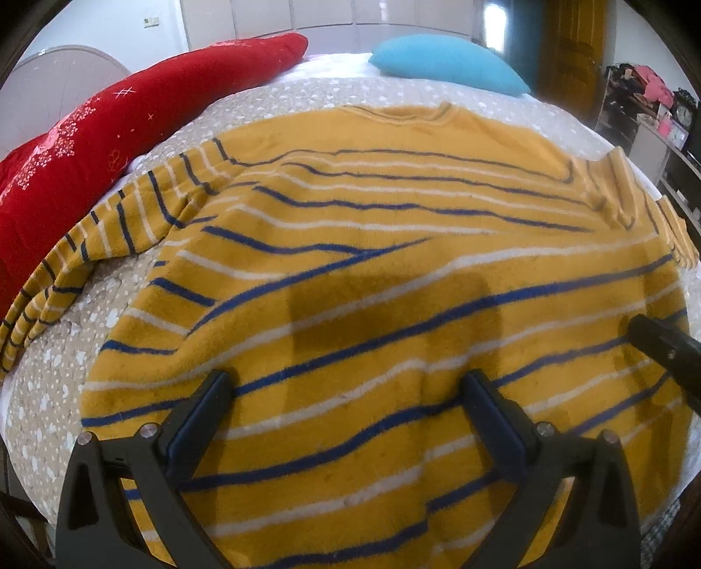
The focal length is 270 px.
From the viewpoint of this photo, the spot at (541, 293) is one hundred one millimetres away.
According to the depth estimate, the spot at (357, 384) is ninety-four millimetres from the camera.
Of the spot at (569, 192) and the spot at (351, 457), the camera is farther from the spot at (569, 192).
